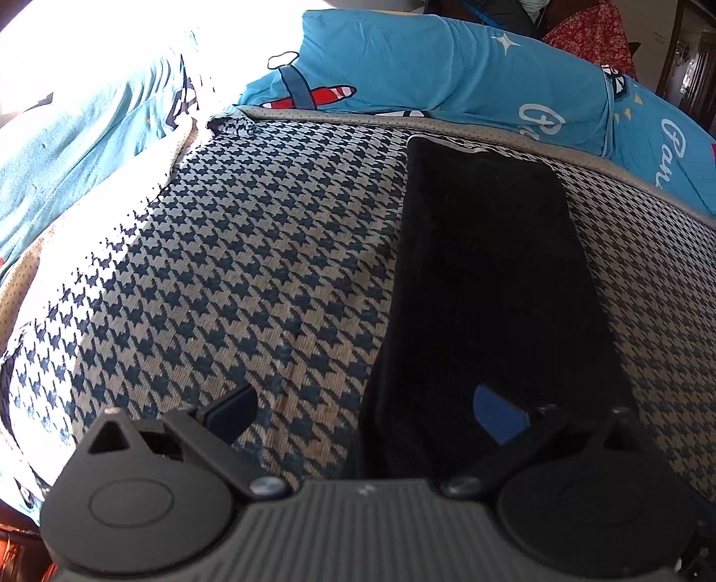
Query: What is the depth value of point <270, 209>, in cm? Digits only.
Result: 29.2
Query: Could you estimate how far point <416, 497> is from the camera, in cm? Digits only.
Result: 5.8
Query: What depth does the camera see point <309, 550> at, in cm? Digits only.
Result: 4.4
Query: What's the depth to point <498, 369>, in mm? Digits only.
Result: 205
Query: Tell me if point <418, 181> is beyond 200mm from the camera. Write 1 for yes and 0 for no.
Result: 1
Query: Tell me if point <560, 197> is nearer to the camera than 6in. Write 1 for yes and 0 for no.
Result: 0
